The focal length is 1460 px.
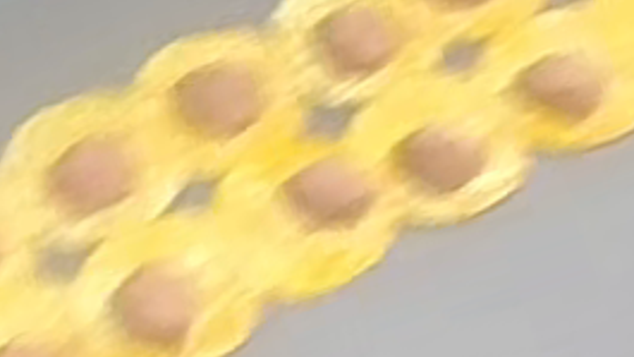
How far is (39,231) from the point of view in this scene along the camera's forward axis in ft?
2.242

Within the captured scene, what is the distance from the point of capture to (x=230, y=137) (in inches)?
27.92

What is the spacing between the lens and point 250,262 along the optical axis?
67.3cm

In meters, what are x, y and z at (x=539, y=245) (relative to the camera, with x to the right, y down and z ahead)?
(0.103, 0.031, 0.682)

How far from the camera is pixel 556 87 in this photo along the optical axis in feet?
2.325

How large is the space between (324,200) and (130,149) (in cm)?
9.8

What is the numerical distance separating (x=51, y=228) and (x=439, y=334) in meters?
0.188

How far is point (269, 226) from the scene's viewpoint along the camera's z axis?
2.239 ft

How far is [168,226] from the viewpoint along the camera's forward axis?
682mm

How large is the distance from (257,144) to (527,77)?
133mm

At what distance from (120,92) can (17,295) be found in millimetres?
119

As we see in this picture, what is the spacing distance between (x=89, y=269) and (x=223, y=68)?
126mm

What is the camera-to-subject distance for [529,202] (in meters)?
0.690

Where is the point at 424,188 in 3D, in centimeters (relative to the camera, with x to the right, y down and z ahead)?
(5.1, 0.5, 69.4)

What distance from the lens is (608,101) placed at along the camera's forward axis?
0.701 metres

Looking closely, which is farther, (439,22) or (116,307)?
(439,22)

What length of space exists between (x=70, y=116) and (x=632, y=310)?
28.3 centimetres

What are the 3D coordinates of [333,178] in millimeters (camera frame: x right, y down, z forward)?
(8, 0, 689)

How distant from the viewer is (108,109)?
2.348 ft
